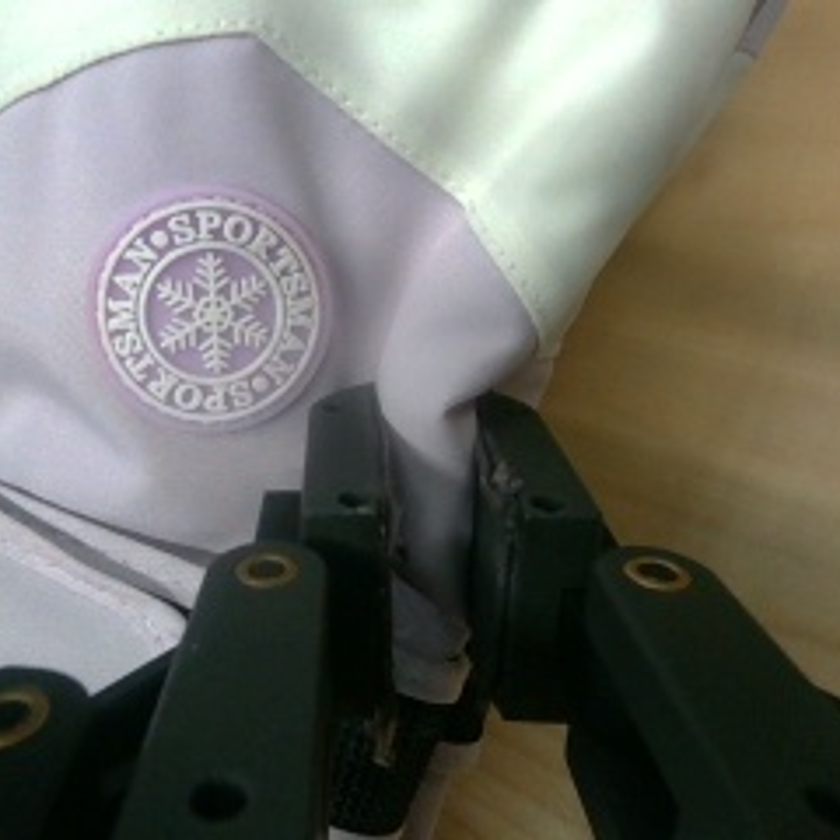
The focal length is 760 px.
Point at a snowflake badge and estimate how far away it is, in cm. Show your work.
Location: (211, 302)
Endpoints: (210, 197), (210, 425)
Size in pixels = 425 - 197 = 228 px
Actual size ≈ 2.7 cm
Depth = focal length * actual size / size in pixels = 760 * 2.7 / 228 = 9.0 cm
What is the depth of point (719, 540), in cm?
15.5
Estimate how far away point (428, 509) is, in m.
0.10
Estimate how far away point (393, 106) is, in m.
0.09
